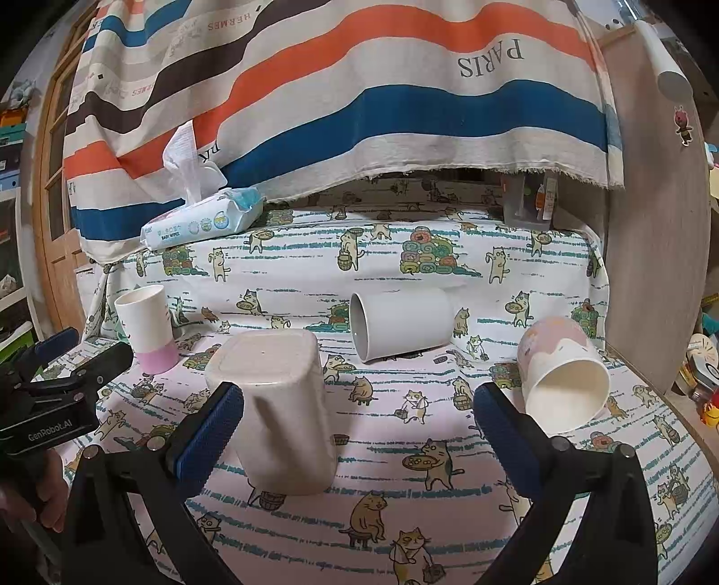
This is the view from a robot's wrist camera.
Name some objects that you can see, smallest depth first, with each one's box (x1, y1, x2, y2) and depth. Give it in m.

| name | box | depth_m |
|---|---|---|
| beige plastic container | [205, 329, 337, 495] | 0.139 |
| white and pink cup | [518, 316, 610, 436] | 0.205 |
| white and pink cup | [115, 285, 179, 374] | 0.260 |
| clear plastic box | [502, 171, 558, 231] | 0.298 |
| baby wipes pack | [140, 187, 264, 250] | 0.347 |

